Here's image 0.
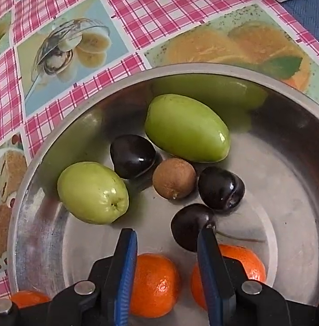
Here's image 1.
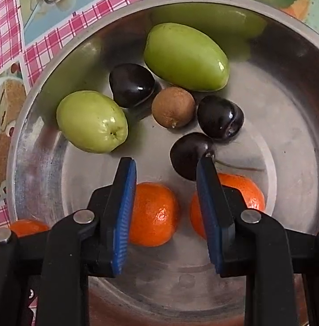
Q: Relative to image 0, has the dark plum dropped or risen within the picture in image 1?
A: Risen
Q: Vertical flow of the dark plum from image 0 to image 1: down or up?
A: Up
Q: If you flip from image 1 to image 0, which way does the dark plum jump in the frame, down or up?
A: Down
